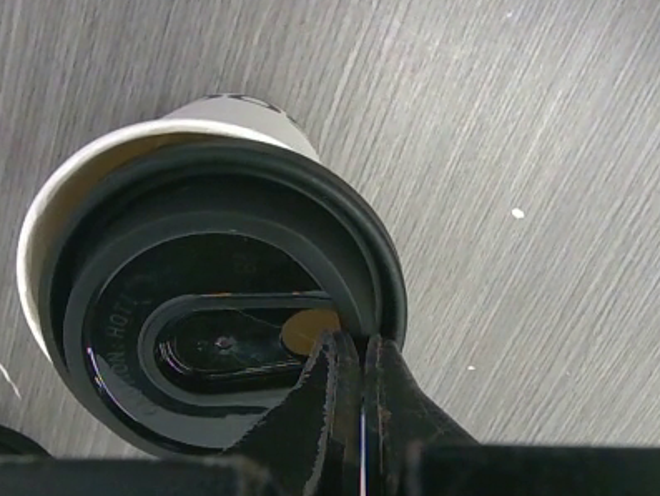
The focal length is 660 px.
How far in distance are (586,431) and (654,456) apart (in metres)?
0.330

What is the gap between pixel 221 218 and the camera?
0.138m

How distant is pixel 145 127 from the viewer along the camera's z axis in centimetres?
14.7

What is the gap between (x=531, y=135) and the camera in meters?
0.266

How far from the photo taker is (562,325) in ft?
0.996

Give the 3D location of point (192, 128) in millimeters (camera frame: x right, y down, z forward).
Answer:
(-31, -27, 149)

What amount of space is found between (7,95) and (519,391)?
259 mm

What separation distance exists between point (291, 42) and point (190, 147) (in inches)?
4.64

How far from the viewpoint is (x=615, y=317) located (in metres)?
0.303

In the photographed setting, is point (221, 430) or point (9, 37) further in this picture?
point (9, 37)

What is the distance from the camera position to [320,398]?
0.101 metres

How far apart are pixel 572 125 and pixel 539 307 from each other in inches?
3.35

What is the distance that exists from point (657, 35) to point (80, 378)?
24.1 cm

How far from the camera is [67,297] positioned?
5.99 inches

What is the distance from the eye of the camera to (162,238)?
0.141 metres

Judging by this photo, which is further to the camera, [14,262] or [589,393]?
[589,393]

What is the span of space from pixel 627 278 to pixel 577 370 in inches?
2.07

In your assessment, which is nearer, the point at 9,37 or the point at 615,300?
the point at 9,37

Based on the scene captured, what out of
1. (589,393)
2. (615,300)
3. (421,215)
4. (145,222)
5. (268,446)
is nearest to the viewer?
(268,446)

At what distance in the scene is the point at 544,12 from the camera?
0.247m

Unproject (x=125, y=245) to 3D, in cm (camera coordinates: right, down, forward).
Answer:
(-4.3, 0.0, 14.1)

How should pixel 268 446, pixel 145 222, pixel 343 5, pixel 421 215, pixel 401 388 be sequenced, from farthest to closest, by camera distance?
pixel 421 215 → pixel 343 5 → pixel 145 222 → pixel 401 388 → pixel 268 446

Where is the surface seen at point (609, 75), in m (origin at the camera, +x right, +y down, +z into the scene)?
(0.113, -0.069, 0.257)
